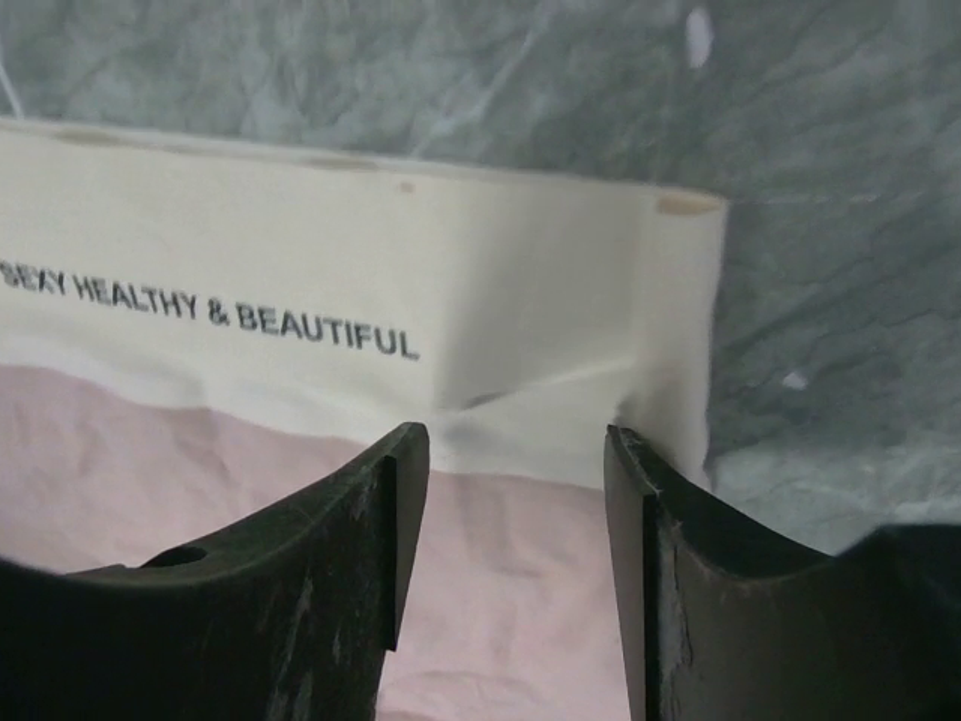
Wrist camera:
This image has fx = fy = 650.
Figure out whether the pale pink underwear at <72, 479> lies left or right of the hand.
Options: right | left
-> left
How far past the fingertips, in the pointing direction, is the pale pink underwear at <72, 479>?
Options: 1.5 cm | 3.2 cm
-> 3.2 cm
